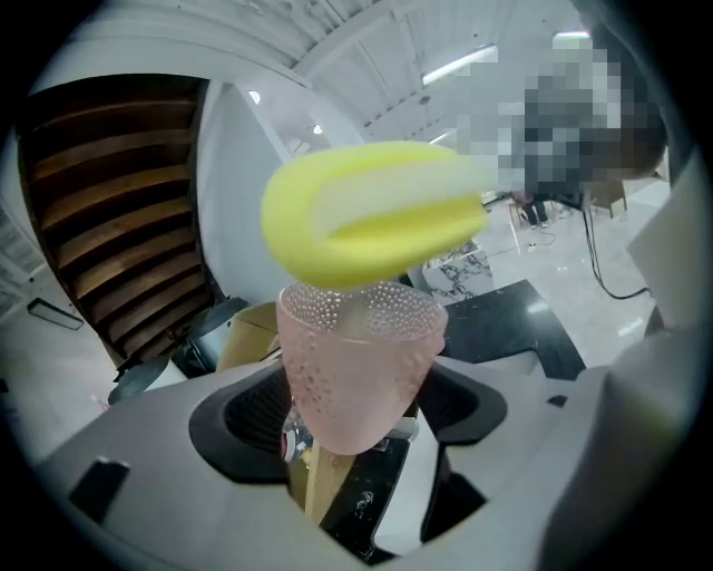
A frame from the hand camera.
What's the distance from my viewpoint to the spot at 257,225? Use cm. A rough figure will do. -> Depth: 100 cm.
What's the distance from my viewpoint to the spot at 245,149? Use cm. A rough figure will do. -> Depth: 77 cm.
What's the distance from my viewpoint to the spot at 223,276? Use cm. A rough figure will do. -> Depth: 157 cm.
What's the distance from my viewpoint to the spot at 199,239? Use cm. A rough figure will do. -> Depth: 121 cm.
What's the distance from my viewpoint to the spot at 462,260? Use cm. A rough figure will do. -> Depth: 102 cm.
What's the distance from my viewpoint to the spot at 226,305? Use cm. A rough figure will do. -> Depth: 101 cm.
